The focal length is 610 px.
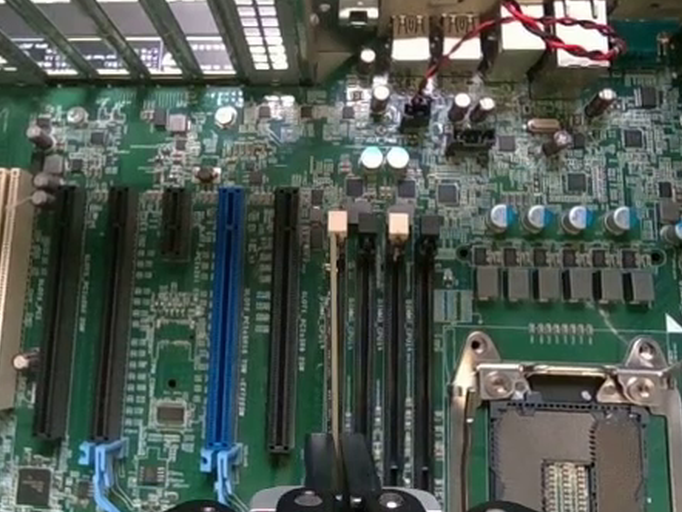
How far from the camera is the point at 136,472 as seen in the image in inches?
8.29

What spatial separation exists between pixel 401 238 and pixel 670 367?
0.097 metres

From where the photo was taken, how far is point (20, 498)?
208 mm

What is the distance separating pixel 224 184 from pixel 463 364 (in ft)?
0.353

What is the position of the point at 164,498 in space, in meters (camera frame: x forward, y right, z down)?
(0.209, -0.061, 0.084)

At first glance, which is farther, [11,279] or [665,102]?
[665,102]

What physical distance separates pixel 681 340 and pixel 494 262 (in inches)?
2.64

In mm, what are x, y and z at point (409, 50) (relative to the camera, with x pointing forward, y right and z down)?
(215, 24, -73)

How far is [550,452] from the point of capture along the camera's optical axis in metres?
0.211

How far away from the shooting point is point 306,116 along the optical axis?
228mm

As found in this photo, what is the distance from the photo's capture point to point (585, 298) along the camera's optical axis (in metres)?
0.215

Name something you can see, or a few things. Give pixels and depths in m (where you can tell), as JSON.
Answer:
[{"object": "ram", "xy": [335, 327]}, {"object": "open CPU socket", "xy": [565, 457], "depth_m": 0.211}]

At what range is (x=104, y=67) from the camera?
0.715ft

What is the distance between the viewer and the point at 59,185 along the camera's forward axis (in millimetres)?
217

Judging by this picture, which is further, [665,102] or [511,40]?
[665,102]

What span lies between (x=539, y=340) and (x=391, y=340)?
5.1 cm

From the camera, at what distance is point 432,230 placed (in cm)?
20.4
